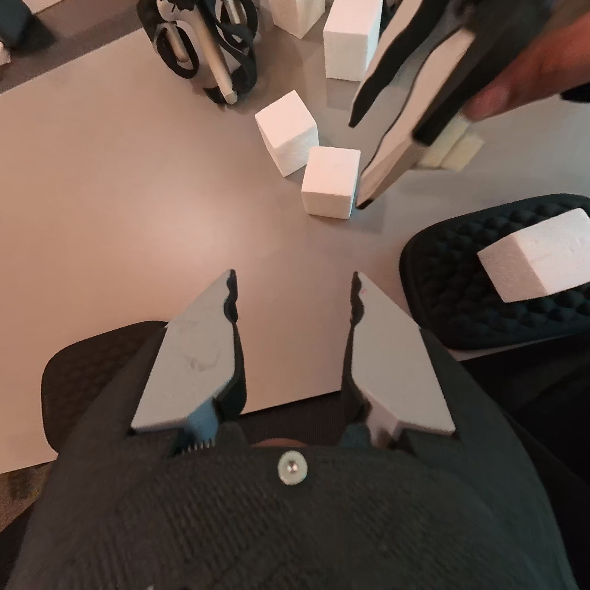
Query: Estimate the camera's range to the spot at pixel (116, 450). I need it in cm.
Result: about 5.6 cm
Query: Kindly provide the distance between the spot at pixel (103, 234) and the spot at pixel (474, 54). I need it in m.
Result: about 0.398 m
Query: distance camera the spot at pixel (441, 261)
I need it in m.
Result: about 0.235 m
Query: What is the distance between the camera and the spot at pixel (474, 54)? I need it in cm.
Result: about 10.3 cm
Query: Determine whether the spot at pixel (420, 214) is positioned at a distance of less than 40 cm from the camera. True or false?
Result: true
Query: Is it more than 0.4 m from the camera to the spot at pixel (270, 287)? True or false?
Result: false
